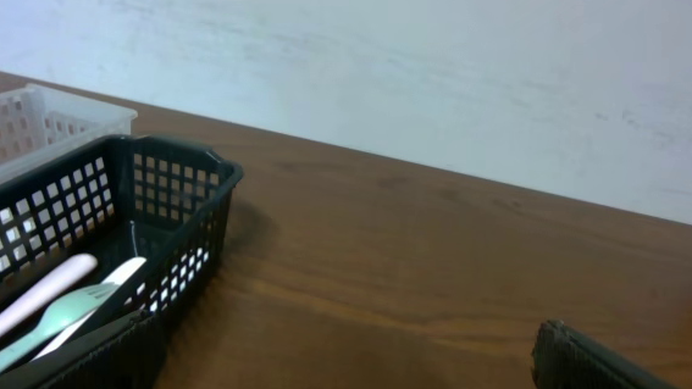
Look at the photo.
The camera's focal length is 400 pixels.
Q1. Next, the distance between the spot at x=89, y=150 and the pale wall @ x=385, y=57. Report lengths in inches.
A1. I'd say 14.5 inches.

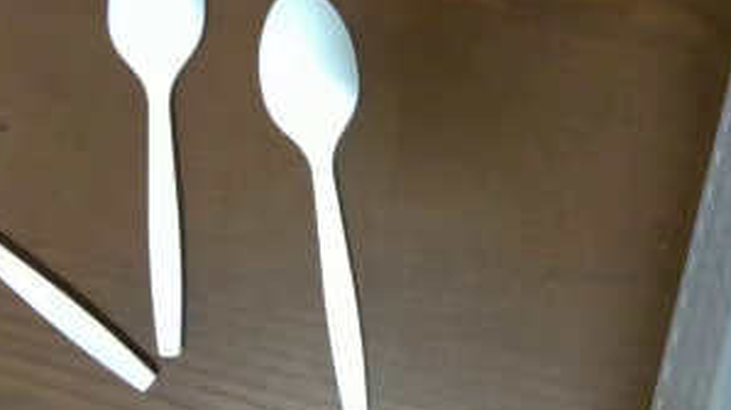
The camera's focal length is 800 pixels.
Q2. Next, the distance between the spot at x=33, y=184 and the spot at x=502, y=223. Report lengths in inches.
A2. I'd say 7.1 inches.

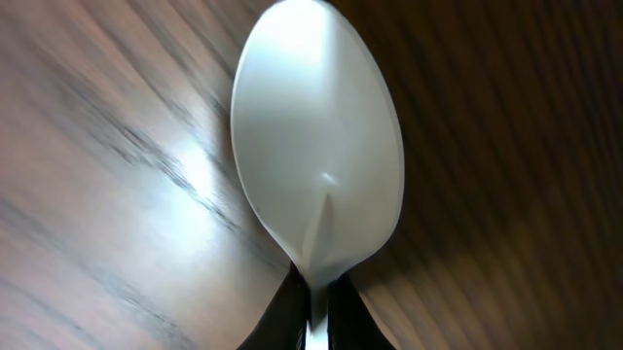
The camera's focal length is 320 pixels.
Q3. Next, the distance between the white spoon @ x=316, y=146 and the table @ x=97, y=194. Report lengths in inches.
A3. I'd say 2.3 inches.

